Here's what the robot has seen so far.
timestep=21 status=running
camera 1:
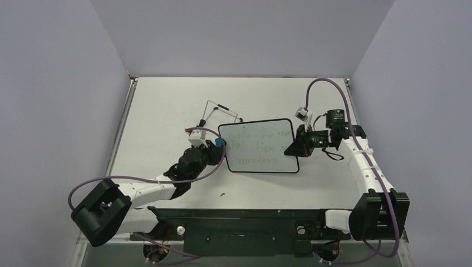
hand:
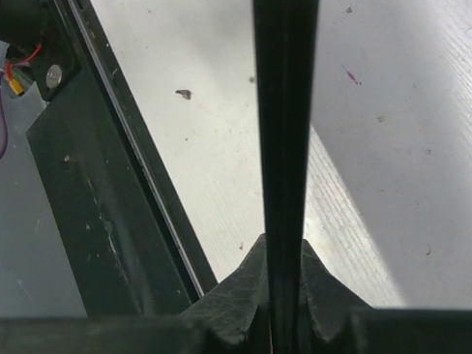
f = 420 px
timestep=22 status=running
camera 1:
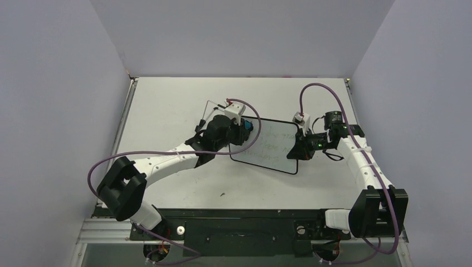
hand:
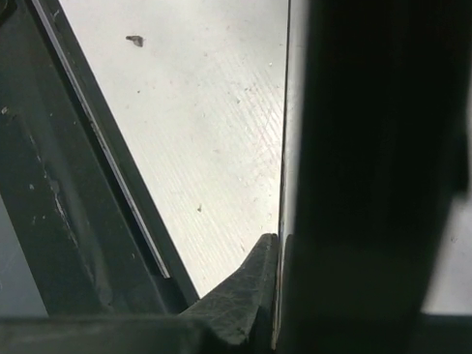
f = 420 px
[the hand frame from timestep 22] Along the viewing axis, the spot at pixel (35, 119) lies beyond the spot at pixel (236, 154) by 0.121 m.
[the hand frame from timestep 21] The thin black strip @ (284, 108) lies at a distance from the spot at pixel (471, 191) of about 0.252 m.
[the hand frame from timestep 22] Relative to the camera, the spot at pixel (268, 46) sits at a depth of 0.318 m.
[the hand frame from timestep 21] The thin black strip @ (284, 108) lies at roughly 0.055 m from the camera.
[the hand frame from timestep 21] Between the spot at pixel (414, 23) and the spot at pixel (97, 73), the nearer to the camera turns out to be the spot at pixel (414, 23).
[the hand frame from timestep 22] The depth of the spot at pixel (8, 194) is 0.465 m.
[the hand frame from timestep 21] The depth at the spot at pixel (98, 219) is 0.473 m.
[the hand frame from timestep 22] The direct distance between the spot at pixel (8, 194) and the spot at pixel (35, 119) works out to 0.085 m.
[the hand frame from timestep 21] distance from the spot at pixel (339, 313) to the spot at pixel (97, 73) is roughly 0.489 m
